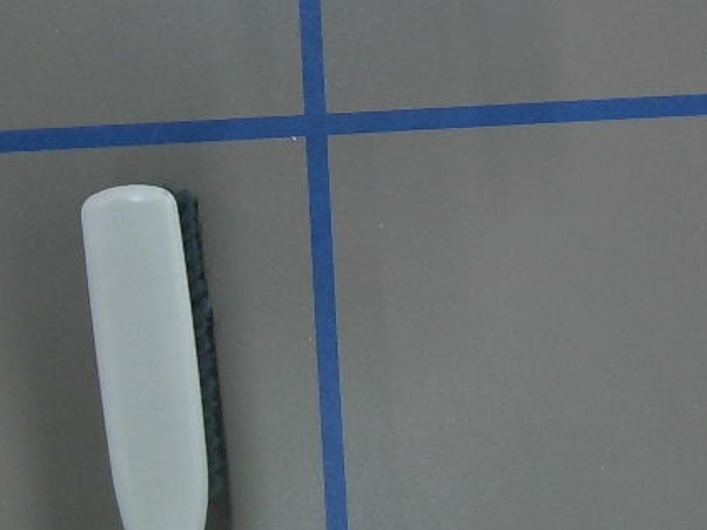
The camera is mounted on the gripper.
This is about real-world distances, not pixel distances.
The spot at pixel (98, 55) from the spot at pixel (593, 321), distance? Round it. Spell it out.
Ten inches.
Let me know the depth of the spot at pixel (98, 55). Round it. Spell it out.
Fourteen inches.
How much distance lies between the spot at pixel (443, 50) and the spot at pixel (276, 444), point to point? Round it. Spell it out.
Eight inches.
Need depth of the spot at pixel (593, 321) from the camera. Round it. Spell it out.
Fourteen inches.
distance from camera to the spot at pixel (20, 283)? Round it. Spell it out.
Fourteen inches.
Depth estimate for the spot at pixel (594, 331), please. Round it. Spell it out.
Fourteen inches.
